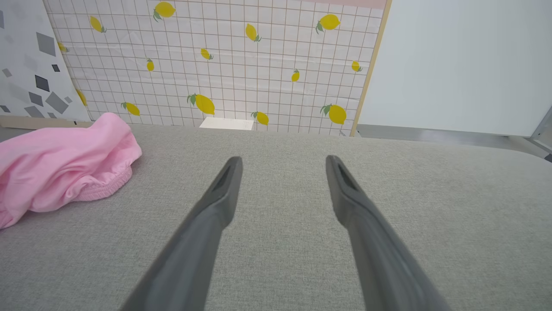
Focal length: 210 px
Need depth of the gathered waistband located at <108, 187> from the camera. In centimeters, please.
About 25.6 centimeters.
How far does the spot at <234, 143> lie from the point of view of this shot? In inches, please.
About 15.4 inches.
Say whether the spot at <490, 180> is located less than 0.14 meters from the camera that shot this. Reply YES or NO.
NO.
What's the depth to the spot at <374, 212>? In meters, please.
About 0.072 meters.
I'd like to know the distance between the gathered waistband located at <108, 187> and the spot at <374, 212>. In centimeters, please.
About 30.7 centimeters.
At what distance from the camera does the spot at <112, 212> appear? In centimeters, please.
About 24.6 centimeters.
